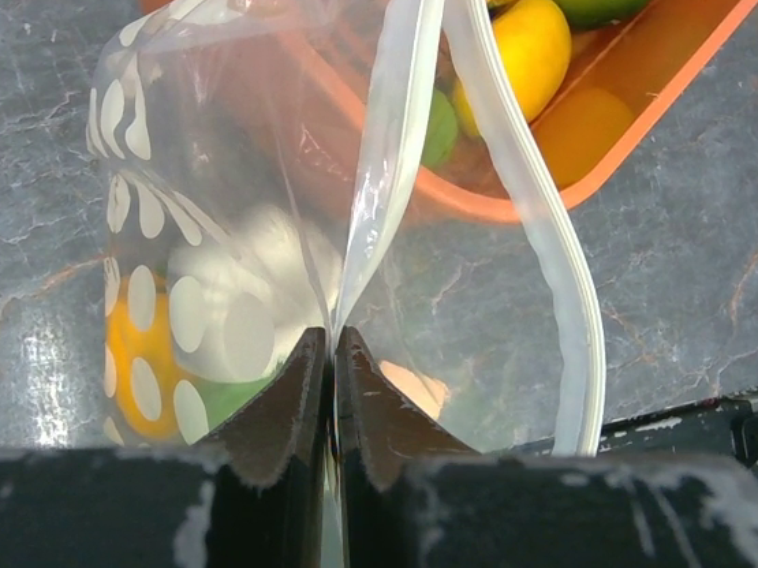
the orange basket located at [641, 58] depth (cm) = 33.4
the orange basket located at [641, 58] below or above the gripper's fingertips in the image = above
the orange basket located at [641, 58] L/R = right
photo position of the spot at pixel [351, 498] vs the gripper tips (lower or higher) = lower
